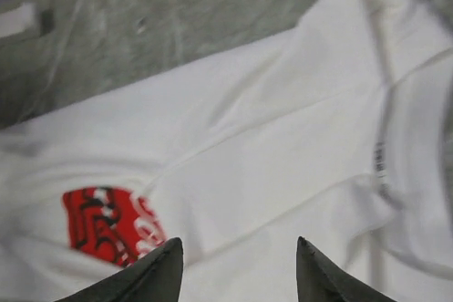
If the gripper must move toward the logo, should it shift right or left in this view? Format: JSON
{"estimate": "left"}

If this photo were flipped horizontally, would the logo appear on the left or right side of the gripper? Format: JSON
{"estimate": "right"}

